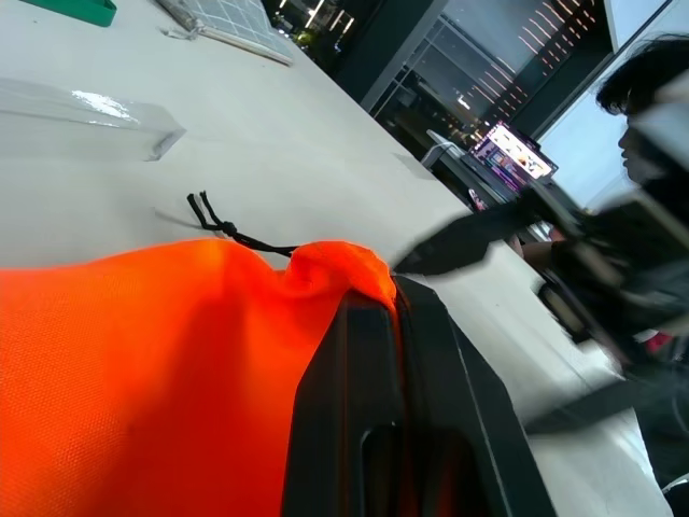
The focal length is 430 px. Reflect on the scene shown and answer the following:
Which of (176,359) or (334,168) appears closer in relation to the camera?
(176,359)

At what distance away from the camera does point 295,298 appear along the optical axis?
109mm

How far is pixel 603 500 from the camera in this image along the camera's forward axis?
0.838 ft

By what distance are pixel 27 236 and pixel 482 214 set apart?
0.561 ft

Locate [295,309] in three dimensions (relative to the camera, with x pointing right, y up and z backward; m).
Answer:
(-0.013, -0.013, -0.109)

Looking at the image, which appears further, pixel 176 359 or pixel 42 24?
pixel 42 24

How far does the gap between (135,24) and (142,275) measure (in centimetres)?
33.0

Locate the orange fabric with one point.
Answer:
(140, 357)

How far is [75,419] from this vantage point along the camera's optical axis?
0.090 metres

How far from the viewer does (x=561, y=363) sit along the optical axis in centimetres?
39.6

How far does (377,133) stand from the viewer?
2.093 feet

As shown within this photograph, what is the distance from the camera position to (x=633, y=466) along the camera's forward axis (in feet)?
1.051

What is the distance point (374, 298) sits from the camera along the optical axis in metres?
0.080

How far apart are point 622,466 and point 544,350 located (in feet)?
0.361

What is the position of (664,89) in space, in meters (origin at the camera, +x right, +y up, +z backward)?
(0.118, 0.063, -0.155)

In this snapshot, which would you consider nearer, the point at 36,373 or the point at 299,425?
the point at 299,425

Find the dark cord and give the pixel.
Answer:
(222, 224)

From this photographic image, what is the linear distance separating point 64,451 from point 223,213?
0.152 meters

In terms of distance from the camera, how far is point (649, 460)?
0.352 meters
